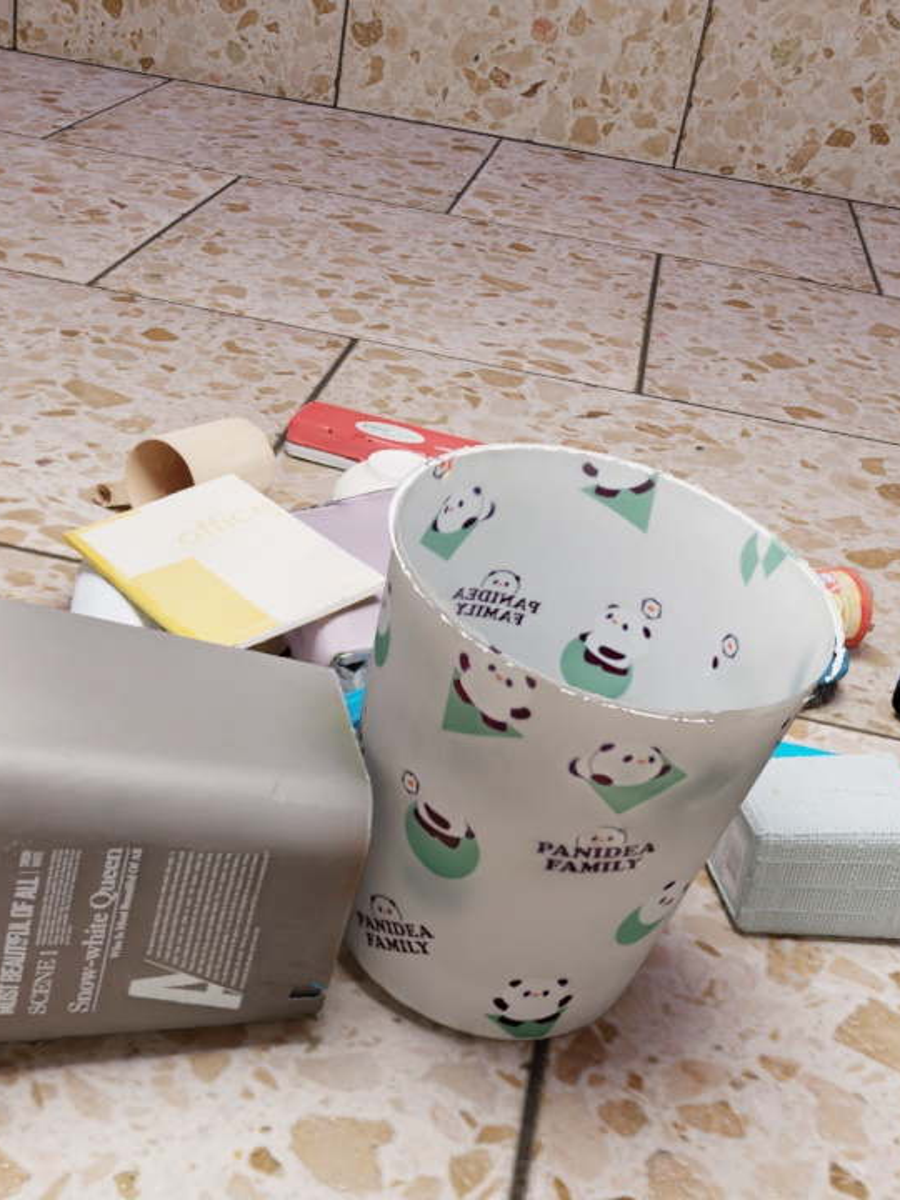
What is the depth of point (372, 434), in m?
1.439
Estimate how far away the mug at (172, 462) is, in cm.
131.1
